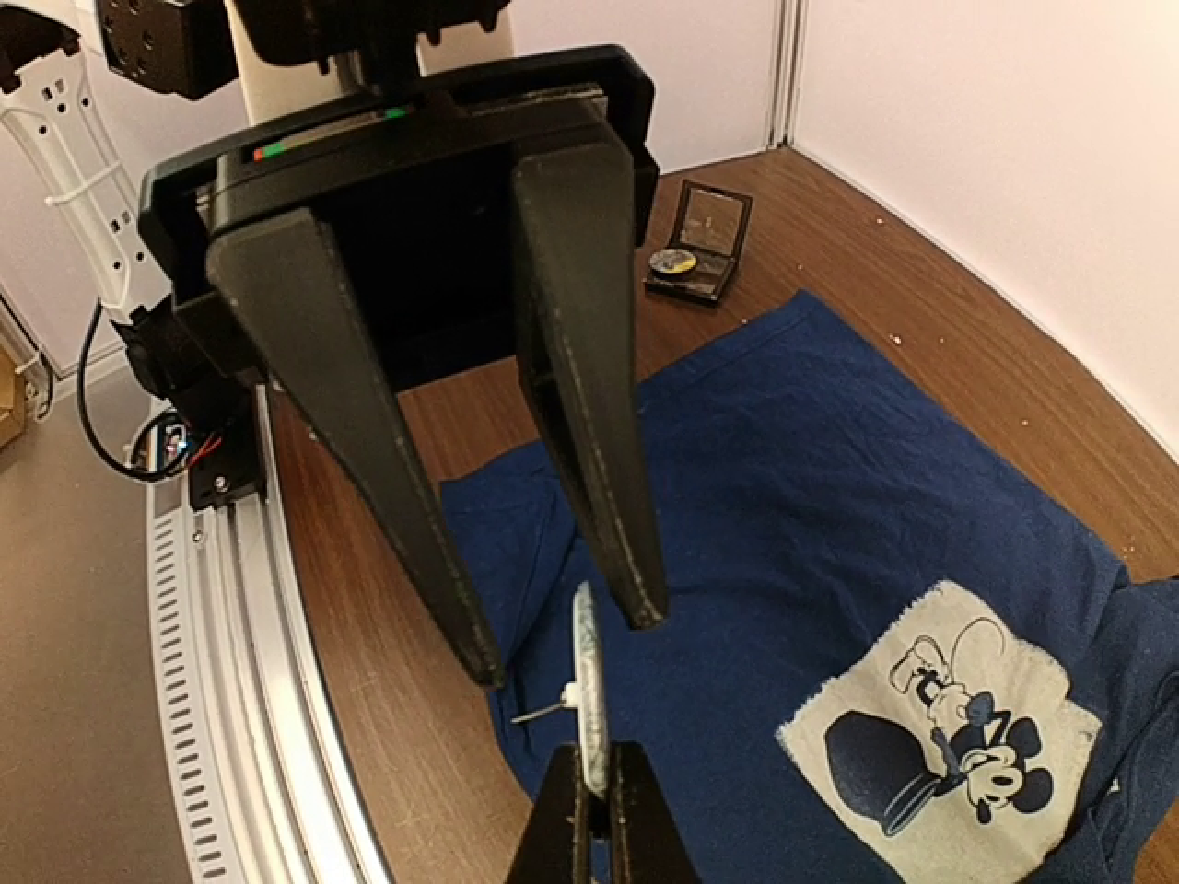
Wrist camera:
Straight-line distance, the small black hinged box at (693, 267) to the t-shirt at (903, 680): 39.8cm.
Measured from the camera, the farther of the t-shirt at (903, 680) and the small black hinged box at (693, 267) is the small black hinged box.
